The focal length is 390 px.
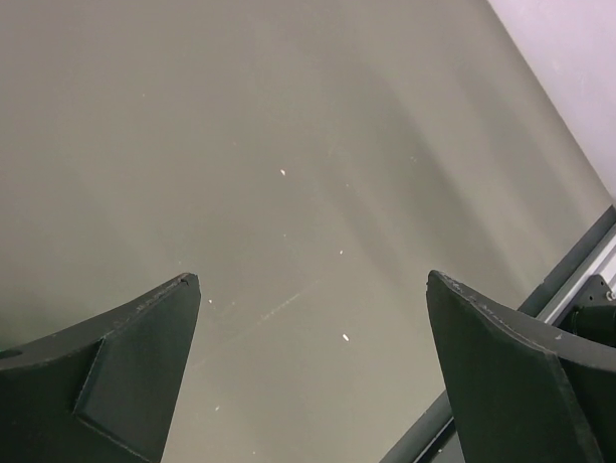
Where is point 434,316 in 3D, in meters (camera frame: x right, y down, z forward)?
(0.045, 0.030, 0.138)

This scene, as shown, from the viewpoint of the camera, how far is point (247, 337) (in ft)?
1.208

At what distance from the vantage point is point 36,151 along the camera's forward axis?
0.336 m

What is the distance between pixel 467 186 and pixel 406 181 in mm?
104

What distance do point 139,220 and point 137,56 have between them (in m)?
0.171

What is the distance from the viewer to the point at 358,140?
1.566ft

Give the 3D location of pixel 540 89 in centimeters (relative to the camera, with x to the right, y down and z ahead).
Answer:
(39.7, -24.3, 66.3)

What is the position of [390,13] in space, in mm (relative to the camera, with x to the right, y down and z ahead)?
(118, -312, 557)

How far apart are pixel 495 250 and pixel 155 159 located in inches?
17.19

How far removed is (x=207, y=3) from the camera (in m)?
0.440

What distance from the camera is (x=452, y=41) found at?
598mm

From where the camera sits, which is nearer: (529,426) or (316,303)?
(529,426)

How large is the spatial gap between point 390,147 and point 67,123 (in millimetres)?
352

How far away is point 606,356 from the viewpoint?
71mm

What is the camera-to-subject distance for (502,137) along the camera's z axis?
0.590 m

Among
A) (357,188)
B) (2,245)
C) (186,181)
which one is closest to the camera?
(2,245)

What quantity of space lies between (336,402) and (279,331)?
9.0 cm

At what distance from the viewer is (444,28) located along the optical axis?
1.966 ft

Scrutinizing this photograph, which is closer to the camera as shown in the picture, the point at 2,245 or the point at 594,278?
the point at 2,245

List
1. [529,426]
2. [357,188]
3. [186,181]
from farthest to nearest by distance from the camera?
[357,188] > [186,181] > [529,426]

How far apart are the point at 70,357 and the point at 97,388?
0.040ft

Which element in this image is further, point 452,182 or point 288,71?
point 452,182

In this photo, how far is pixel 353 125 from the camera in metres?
0.479
